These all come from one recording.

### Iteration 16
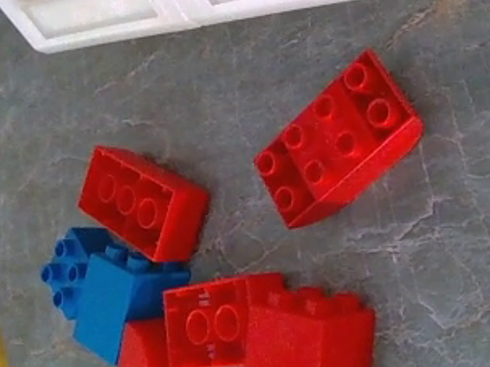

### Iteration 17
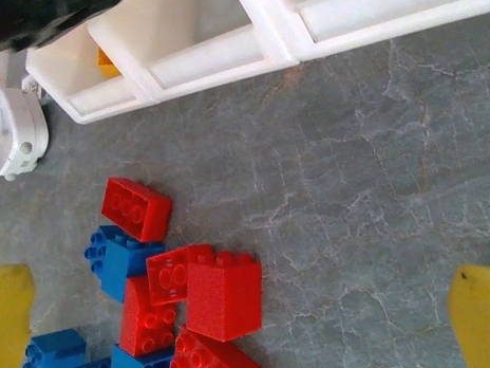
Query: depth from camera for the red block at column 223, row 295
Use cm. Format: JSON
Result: {"answer_cm": 22.4}
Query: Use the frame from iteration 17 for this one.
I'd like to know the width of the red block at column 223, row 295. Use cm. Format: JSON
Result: {"answer_cm": 4.3}
